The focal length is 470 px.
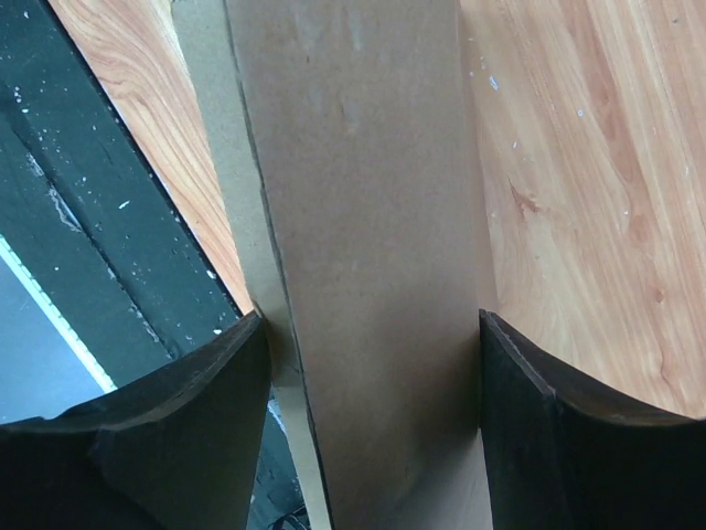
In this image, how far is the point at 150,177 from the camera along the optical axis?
30.7 centimetres

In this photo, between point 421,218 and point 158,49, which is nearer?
point 421,218

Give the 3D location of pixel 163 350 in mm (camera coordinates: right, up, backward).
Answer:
(-137, -62, -348)

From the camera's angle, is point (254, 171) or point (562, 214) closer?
point (254, 171)

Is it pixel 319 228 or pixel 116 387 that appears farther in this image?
pixel 116 387

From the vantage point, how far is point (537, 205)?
289mm

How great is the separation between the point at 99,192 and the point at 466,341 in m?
0.277

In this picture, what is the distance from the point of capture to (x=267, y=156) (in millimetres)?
103

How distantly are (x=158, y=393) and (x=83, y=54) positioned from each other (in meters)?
0.281

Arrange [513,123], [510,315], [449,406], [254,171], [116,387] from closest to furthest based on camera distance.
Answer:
[254,171] → [449,406] → [513,123] → [510,315] → [116,387]

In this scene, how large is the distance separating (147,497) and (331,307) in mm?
56

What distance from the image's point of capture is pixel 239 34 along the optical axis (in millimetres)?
97

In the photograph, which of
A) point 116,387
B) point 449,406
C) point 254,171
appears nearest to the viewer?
point 254,171

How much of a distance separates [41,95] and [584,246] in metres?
0.351

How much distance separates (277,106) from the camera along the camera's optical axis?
0.100m

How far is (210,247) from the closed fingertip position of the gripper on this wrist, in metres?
0.199

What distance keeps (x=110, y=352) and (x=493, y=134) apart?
306mm

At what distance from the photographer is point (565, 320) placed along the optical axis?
0.314 meters

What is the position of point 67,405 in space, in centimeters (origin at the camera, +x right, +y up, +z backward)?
(-22.2, -11.0, -37.5)

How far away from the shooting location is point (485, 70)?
0.870ft

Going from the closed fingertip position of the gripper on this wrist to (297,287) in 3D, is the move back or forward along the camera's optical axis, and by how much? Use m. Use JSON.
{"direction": "back", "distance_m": 0.038}

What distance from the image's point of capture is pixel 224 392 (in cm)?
10.0

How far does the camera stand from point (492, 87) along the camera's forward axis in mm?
268

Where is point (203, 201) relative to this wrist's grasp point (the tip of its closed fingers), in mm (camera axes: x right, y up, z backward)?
(-96, 58, -161)

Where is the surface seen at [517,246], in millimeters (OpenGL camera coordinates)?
(106, 12, -299)

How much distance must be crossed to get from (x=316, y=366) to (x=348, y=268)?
0.026 meters

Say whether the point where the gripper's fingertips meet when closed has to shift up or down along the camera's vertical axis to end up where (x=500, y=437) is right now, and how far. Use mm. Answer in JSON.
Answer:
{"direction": "down", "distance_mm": 23}
